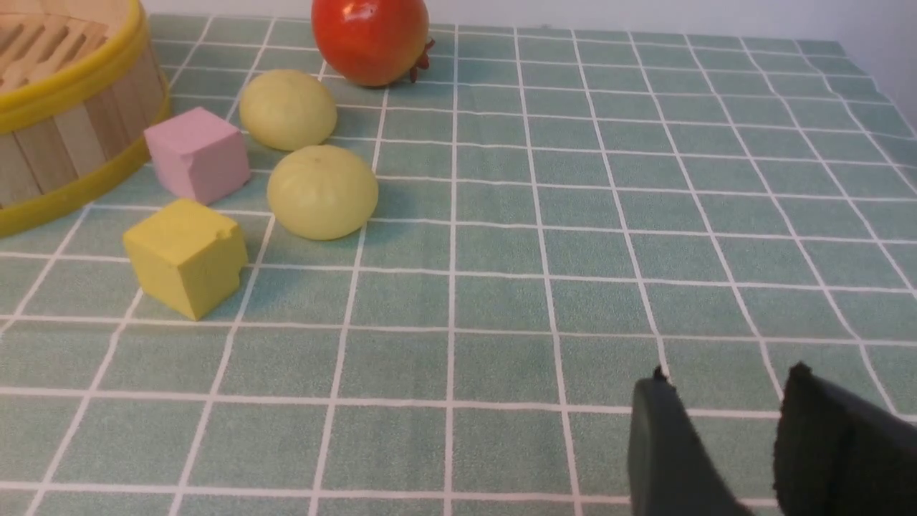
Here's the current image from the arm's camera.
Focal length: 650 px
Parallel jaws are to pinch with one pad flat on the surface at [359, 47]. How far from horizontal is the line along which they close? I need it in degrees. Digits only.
11

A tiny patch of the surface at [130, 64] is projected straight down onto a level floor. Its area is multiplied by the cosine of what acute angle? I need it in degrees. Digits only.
89

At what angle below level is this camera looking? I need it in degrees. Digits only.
42

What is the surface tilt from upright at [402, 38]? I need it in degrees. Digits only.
4

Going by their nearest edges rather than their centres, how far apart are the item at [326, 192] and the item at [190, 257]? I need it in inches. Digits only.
1.1

